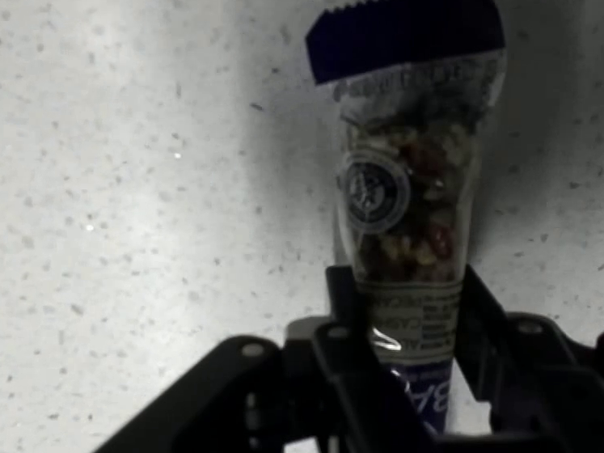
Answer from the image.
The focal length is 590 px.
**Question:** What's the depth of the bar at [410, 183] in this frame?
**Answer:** 5.3 in

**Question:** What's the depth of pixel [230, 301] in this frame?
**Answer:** 7.4 in

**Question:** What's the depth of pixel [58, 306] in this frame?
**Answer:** 7.3 in

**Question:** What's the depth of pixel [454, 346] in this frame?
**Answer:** 6.0 in

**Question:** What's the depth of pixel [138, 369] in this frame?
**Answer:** 7.7 in

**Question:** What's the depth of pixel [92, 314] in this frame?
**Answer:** 7.3 in

